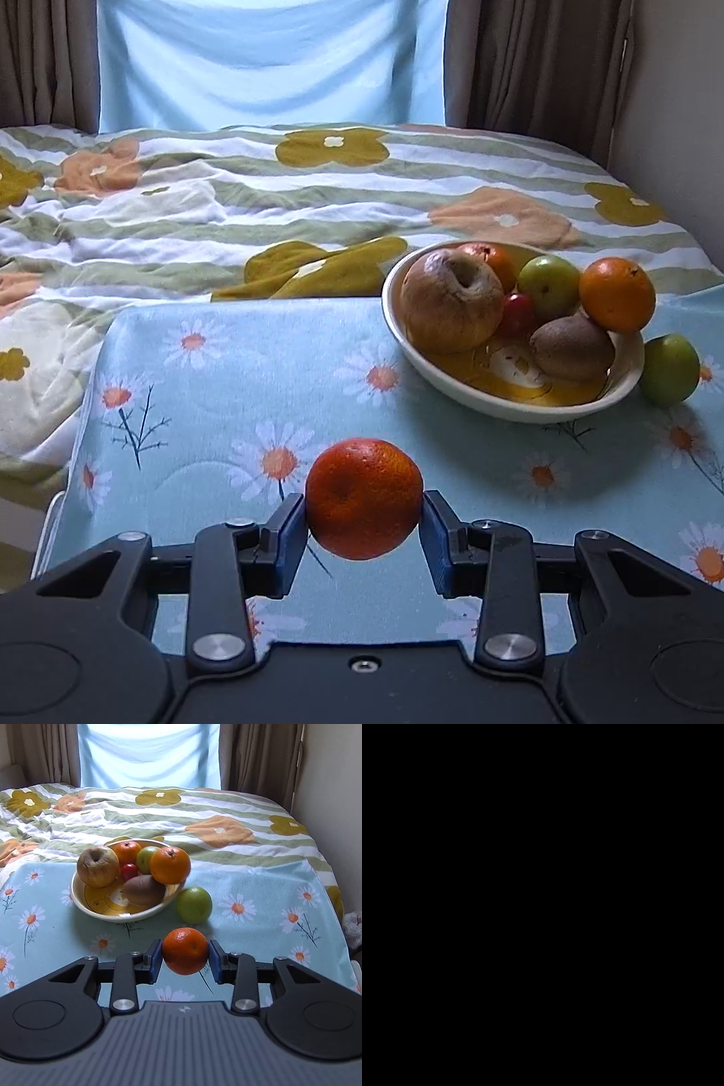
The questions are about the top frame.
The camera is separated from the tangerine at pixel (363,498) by 134 millimeters.
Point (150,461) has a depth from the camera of 285 millimeters.
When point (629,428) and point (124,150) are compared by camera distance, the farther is point (124,150).
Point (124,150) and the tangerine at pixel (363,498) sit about 1262 millimeters from each other.
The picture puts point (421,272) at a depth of 319 millimeters.
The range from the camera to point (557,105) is 1356 millimeters.
